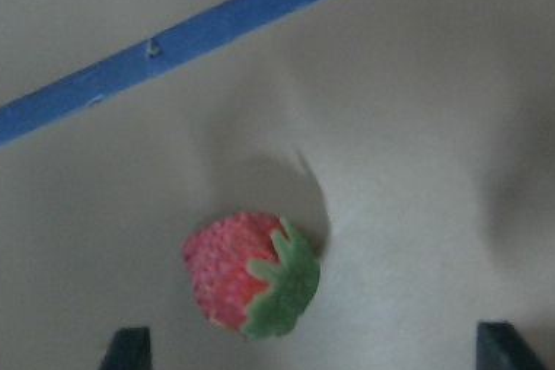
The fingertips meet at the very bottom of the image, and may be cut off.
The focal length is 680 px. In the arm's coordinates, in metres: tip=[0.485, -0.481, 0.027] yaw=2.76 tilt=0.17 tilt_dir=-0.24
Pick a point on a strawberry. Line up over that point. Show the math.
Strawberry: at (252, 267)
Spot straight below the gripper: (321, 305)
Error right in the picture: about -0.016 m
Error up in the picture: about 0.016 m
Picture right, in the arm's axes = (cos(yaw), sin(yaw)) = (cos(2.76), sin(2.76)) = (-0.928, 0.372)
Picture up, in the arm's axes = (-sin(yaw), cos(yaw)) = (-0.372, -0.928)
Move = error right * picture right + error up * picture up = -0.016 * (-0.928, 0.372) + 0.016 * (-0.372, -0.928) = (0.009, -0.021) m
Target = tip + move = (0.485, -0.481) + (0.009, -0.021) = (0.494, -0.502) m
Distance to move = sqrt(0.009^2 + (-0.021)^2) = 0.023 m
Lined up before moving (within 0.02 m)? 0.023 >= 0.02, so no
